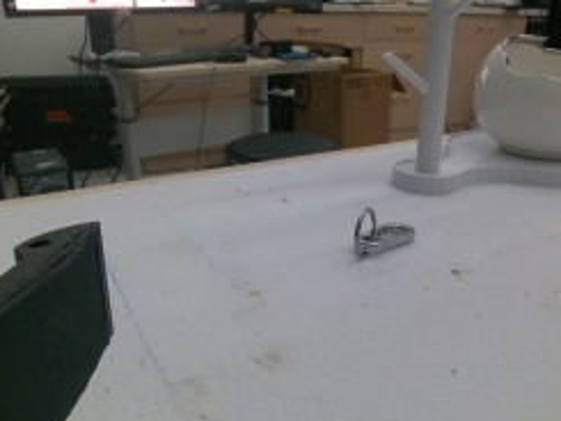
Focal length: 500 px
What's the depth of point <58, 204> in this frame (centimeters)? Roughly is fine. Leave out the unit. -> 40
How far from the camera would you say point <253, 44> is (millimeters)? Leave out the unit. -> 1917
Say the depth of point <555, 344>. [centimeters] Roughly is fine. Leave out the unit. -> 22
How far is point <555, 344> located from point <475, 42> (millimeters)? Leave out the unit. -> 3186
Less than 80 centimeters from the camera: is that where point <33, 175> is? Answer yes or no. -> no
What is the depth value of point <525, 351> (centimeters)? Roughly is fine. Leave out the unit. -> 21
